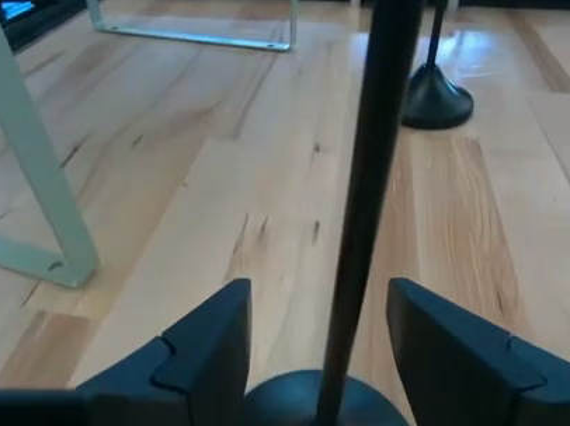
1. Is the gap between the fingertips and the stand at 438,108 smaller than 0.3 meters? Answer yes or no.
Yes
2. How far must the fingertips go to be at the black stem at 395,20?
Around 7.2 centimeters
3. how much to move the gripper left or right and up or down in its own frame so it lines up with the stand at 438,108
Right: 9.9 centimeters, up: 2.3 centimeters
